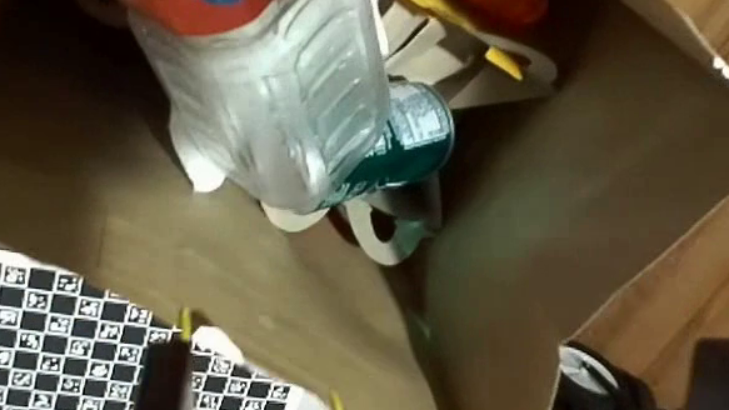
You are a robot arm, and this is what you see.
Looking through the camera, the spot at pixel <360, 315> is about 44.0 cm away.
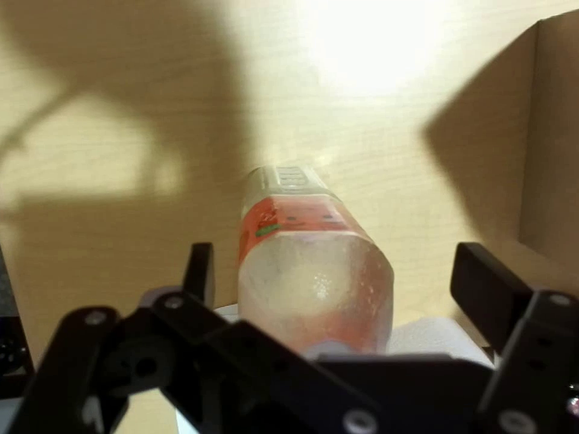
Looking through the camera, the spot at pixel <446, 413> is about 8.4 cm away.
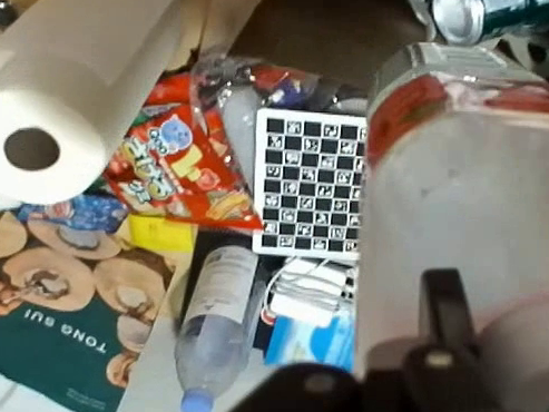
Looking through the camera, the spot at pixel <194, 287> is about 104.5 cm away.
